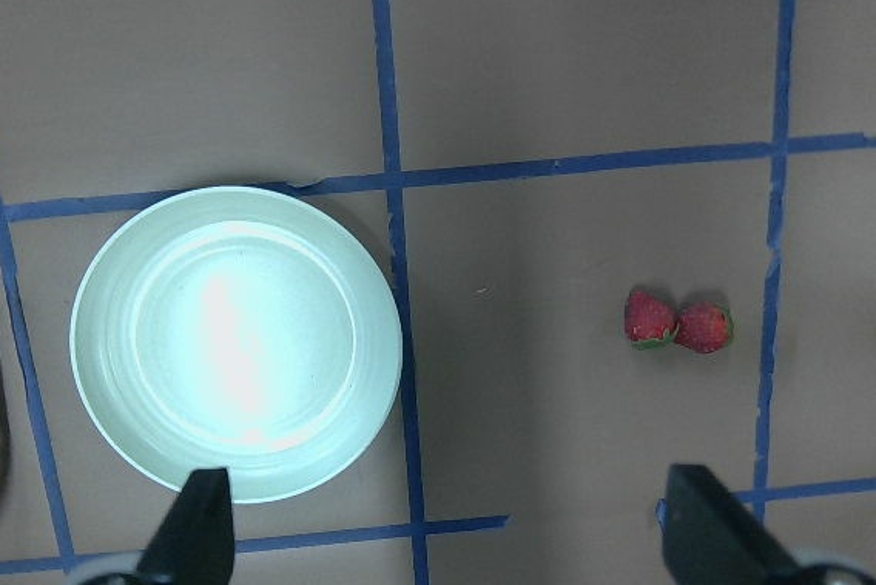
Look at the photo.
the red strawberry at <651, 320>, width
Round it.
1 in
